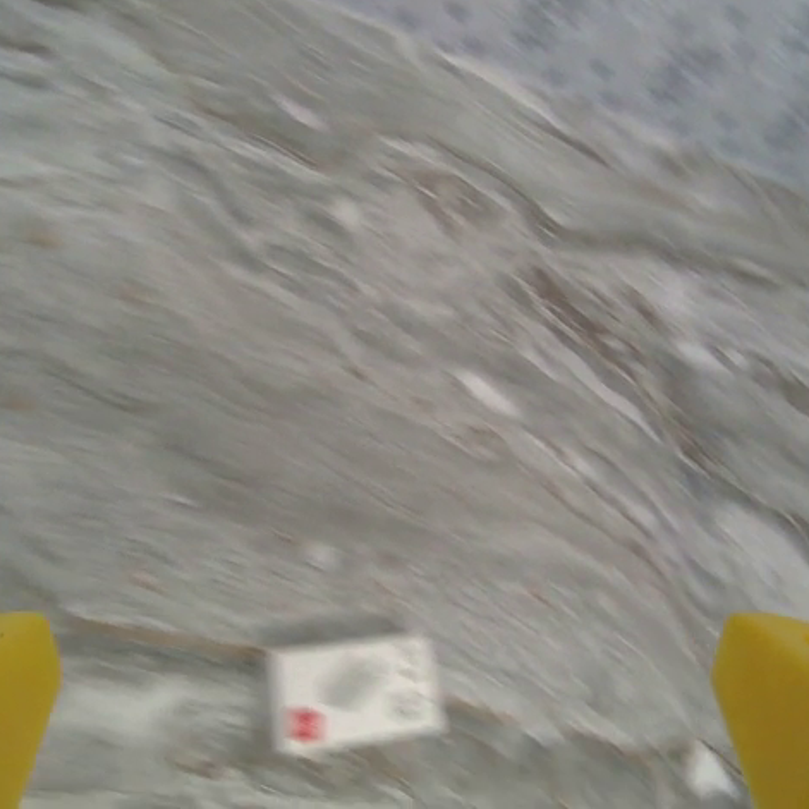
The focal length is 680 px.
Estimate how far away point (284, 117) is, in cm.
35.1
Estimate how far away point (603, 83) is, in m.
0.481
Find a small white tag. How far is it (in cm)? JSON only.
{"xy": [352, 693], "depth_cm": 21.6}
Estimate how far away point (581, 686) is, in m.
0.264
